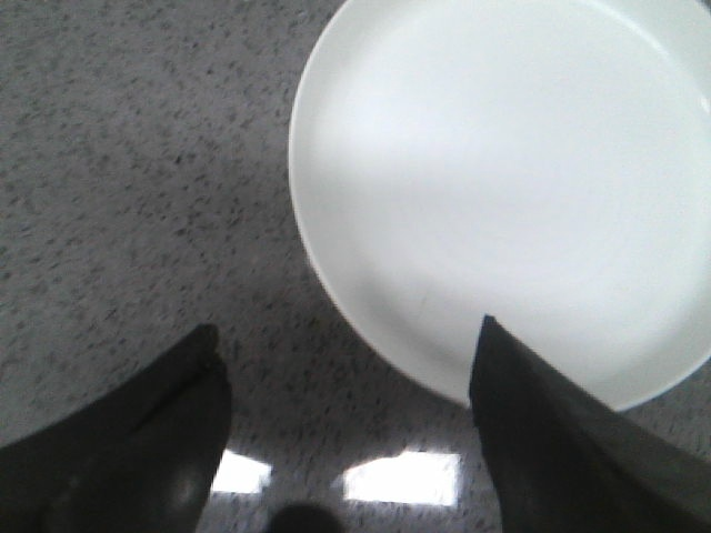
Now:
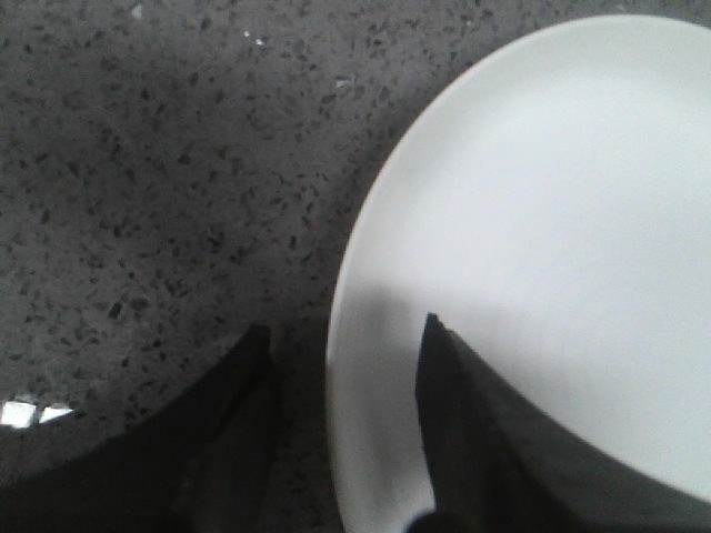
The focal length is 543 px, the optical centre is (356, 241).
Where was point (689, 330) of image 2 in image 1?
[572, 147]
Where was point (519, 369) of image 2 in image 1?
[437, 180]
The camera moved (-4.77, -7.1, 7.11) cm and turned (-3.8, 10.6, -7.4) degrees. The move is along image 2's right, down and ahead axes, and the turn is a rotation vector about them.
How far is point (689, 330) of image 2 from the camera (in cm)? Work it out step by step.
Match in image 1: (572, 147)
Lens distortion: small
Without the rotation = (572, 147) rotated by (3.8, -10.6, 7.4) degrees = (476, 137)
Shift in x = 476 - 689 = -213 px
Pixels from centre = 476 - 356 = 120 px
Depth = (focal length · move right - pixels from centre · move ahead) / shift = (543 · (-4.77) - 120 · 7.11) / (-213) = (-2590.11 - 853.2) / (-213) = -3443.31 / (-213) = 16.2 cm
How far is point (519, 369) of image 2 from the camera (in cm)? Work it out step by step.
Match in image 1: (437, 180)
Lens distortion: small
Without the rotation = (437, 180) rotated by (3.8, -10.6, 7.4) degrees = (346, 149)
Shift in y = 149 - 369 = -220 px
Pixels from centre = 149 - 241 = -92 px
Depth = (focal length · move down - pixels from centre · move ahead) / shift = (543 · (-7.1) - (-92) · 7.11) / (-220) = (-3855.3 - (-654.12)) / (-220) = -3201.18 / (-220) = 14.6 cm
